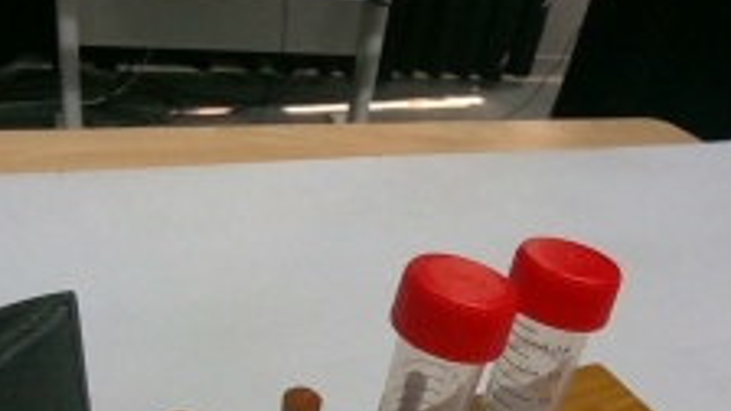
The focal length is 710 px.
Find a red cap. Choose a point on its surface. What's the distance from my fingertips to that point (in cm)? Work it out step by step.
Where the fingertips would meet: pixel (429, 342), depth ≈ 11.4 cm
Red cap: pixel (458, 301), depth ≈ 11.5 cm
Forward = object depth - fingertip depth = 11.5 - 11.4 = 0.1 cm
Right of the fingertips ≈ 0.5 cm
Down from the fingertips ≈ -0.6 cm
Distance = √(forward² + right² + down²) = √(0.1² + 0.5² + (-0.6)²) = 0.8 cm
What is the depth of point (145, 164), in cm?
44.3
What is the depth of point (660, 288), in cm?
40.5
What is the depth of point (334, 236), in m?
0.383
